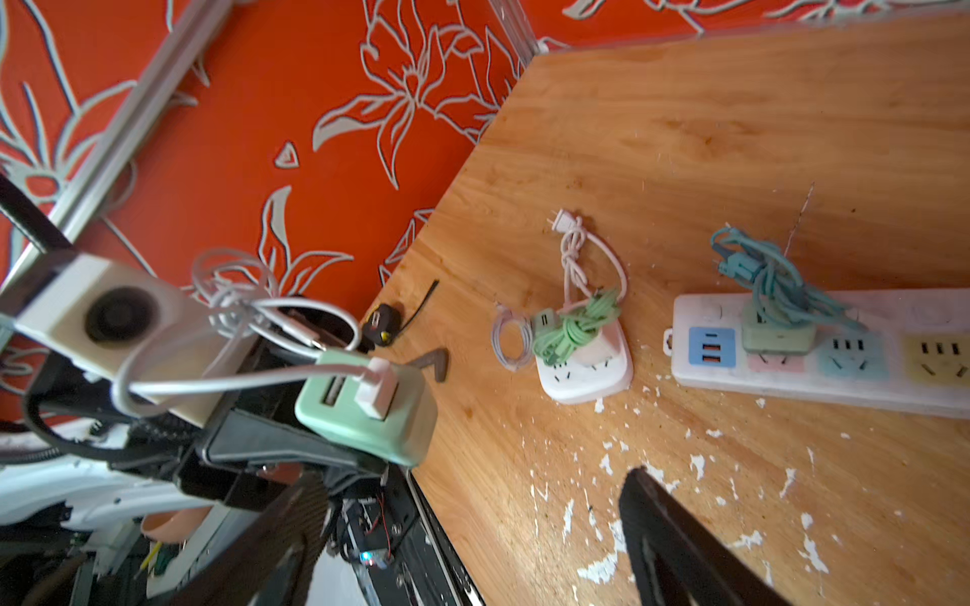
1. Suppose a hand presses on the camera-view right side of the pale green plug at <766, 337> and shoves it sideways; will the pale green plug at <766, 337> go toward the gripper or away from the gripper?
toward the gripper
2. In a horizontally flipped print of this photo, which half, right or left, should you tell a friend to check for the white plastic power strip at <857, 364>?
left
